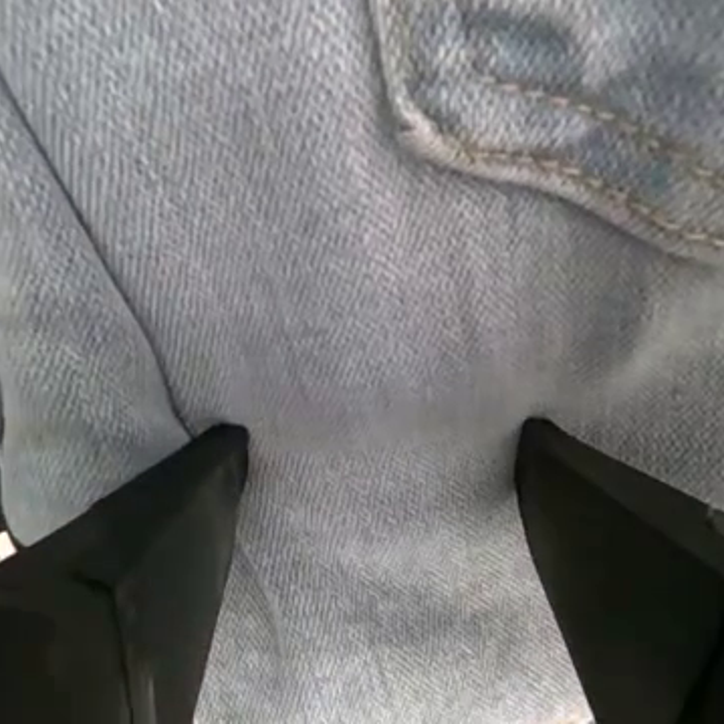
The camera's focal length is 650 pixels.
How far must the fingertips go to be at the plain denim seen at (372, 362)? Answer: approximately 21 mm
